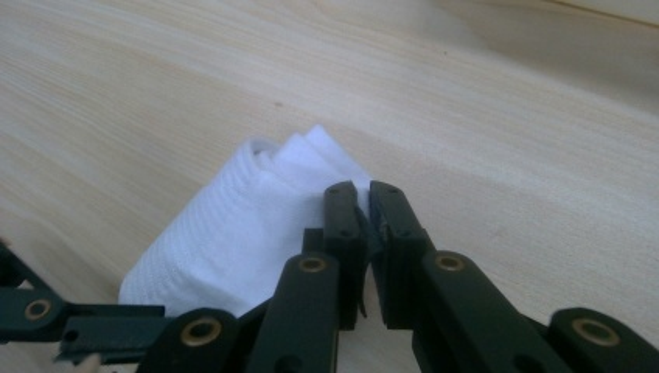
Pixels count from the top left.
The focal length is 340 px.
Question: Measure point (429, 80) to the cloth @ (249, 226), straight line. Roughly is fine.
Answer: Roughly 10 cm

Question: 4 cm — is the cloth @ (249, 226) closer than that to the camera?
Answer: No

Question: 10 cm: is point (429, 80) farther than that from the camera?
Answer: Yes

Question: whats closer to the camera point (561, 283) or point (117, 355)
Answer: Point (117, 355)

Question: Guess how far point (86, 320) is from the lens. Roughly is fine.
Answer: Roughly 9 cm

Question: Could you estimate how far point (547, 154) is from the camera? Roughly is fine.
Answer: Roughly 12 cm

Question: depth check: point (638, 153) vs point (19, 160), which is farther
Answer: Point (19, 160)

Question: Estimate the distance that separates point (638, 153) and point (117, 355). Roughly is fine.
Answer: Roughly 17 cm

